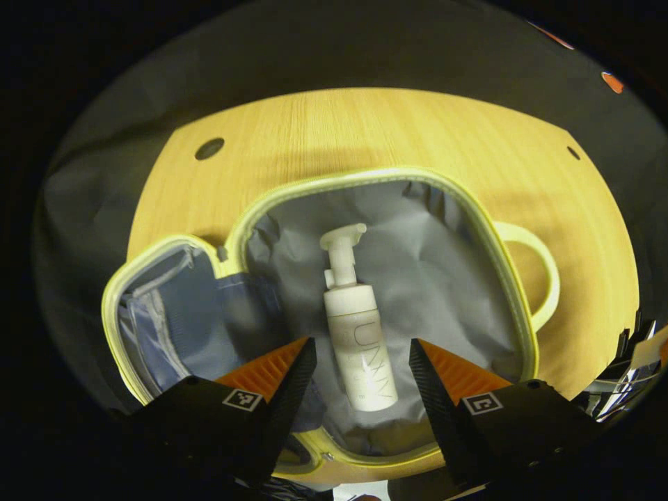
| less depth (the surface at (428, 378) vs the surface at (406, 339)) | the surface at (428, 378) |
| true distance the surface at (215, 225) to the surface at (421, 350) | 28.0 cm |
| point-to-point distance the surface at (557, 231)–the surface at (406, 339) | 34.9 cm |
| more remote of the surface at (263, 392) and the surface at (421, 350) | the surface at (421, 350) |
| direct distance the surface at (263, 392)–the surface at (289, 306) | 12.8 cm |
| which nearer the surface at (215, 225) vs the surface at (289, 306) | the surface at (289, 306) |
